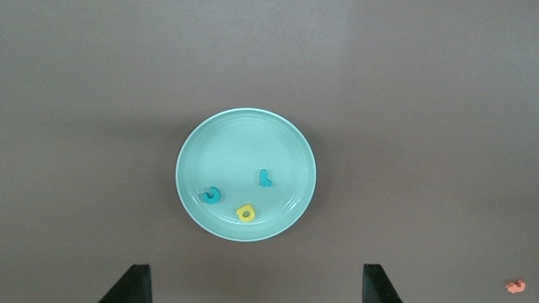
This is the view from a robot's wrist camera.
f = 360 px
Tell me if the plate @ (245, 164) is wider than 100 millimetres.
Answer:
yes
